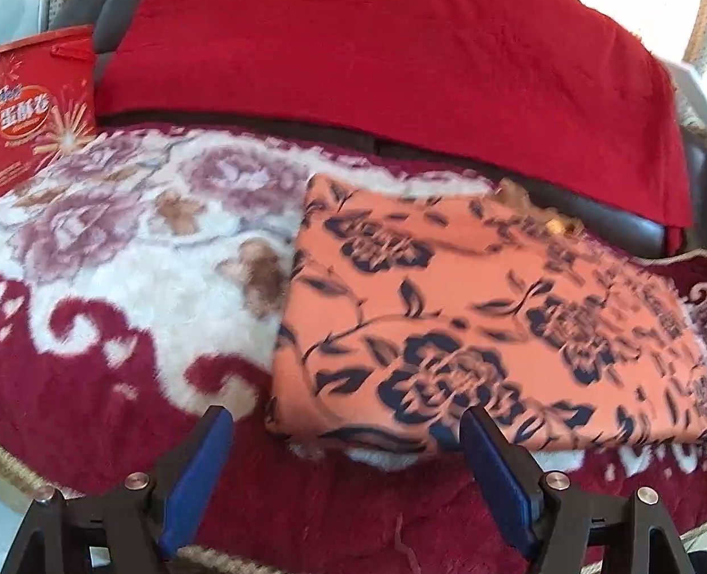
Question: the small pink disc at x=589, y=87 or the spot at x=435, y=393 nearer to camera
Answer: Not in view

Question: how far is it the spot at x=170, y=305 to the spot at x=491, y=423
Measure in cm. A rough figure will do.
Answer: 19

Question: How far do you reckon the plush floral blanket at x=118, y=280 is from the spot at x=258, y=329? Measure in cm. A rough figure will do.
Answer: 10

Question: I'd like the distance from the camera to the red blanket at x=402, y=53. Measure in cm. A rough figure will do.
Answer: 47

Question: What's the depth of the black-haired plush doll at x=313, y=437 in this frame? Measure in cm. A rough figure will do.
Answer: No black-haired plush doll visible

